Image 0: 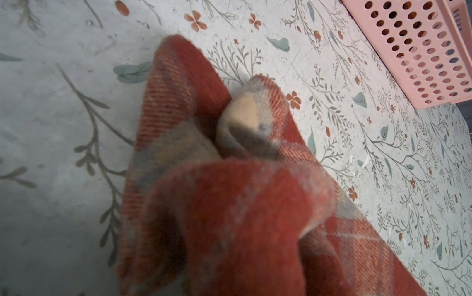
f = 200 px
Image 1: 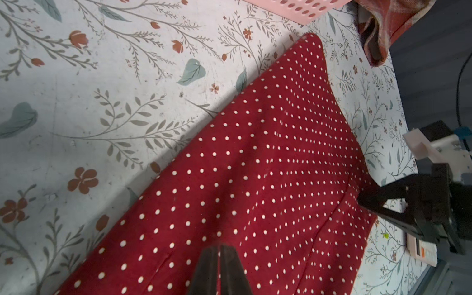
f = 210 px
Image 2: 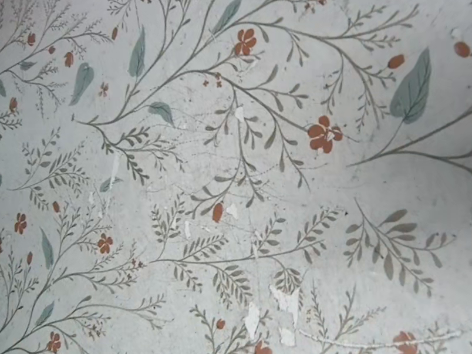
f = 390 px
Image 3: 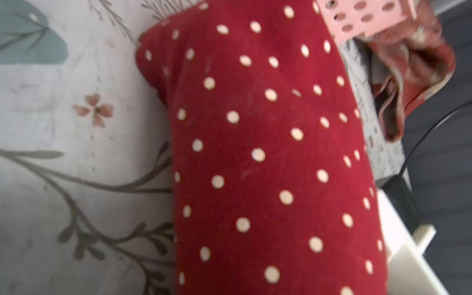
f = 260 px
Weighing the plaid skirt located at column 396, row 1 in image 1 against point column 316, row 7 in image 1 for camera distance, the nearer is point column 316, row 7 in image 1.
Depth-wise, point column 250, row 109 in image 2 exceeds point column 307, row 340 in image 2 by 4.4 cm.
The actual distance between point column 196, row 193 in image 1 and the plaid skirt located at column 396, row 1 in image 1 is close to 55.8 cm.
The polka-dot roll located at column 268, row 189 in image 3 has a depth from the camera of 6.0 cm.
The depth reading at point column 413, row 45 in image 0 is 25.4 cm.
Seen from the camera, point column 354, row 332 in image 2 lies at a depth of 18.9 cm.
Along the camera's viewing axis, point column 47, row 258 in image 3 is 7.1 cm out.
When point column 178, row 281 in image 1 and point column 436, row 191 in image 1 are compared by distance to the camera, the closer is point column 178, row 281 in image 1.
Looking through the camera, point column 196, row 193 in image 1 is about 16.6 cm away.
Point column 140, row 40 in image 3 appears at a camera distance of 11.0 cm.
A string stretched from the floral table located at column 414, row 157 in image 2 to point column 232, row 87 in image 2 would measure 12.7 cm.
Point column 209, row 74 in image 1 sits 20.1 cm from the camera.
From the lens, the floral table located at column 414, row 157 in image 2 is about 17.8 cm away.
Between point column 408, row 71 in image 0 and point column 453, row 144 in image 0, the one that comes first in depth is point column 408, row 71 in image 0.
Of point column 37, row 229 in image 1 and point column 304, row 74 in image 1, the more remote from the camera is point column 304, row 74 in image 1.
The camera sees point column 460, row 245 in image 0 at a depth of 31.5 cm.
